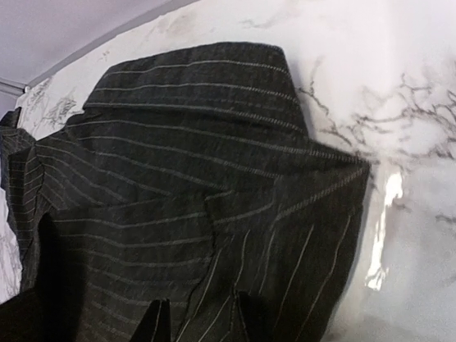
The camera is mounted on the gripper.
| the pinstriped cloth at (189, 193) distance from lens | 13.6 centimetres |
| vertical error from the gripper's centerline to the pinstriped cloth, wrist view | 1.8 centimetres up |
